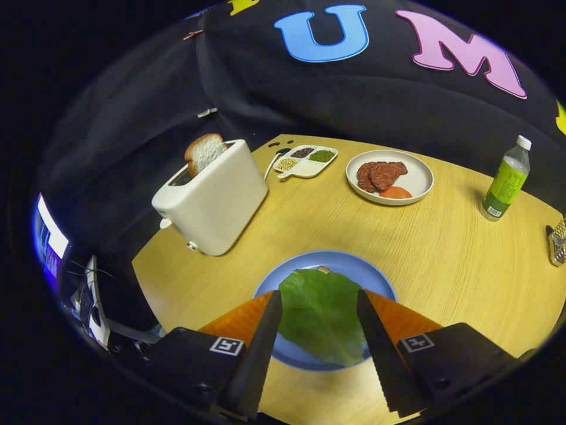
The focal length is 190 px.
measured depth of the spot at column 200, row 317: 28cm
depth to the spot at column 285, row 154: 57cm
estimated depth of the spot at column 319, row 139: 64cm
3D distance between the spot at column 200, row 317 and the spot at column 319, row 184: 41cm
the spot at column 319, row 184 depth from viewpoint: 44cm
shallower of the spot at column 336, row 121 and the spot at column 378, row 97: the spot at column 378, row 97
the spot at column 450, row 275 depth: 20cm
